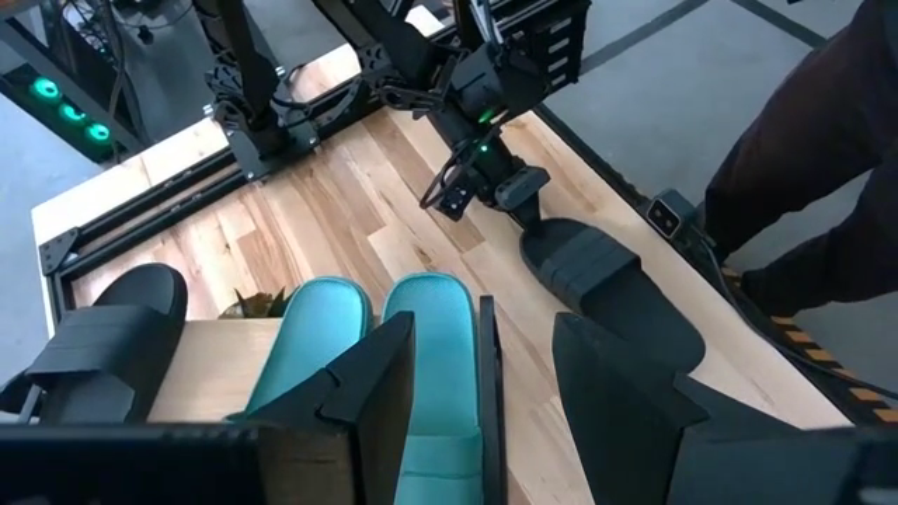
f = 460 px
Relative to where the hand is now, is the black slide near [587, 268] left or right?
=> right
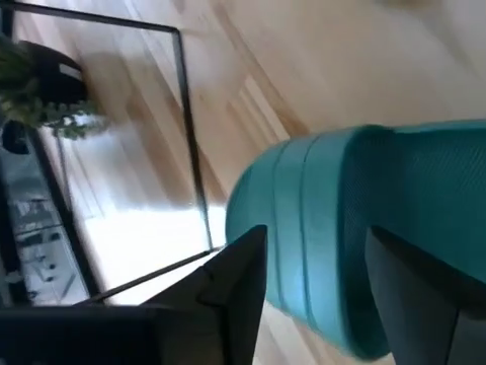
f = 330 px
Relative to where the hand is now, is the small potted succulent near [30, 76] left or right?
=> left
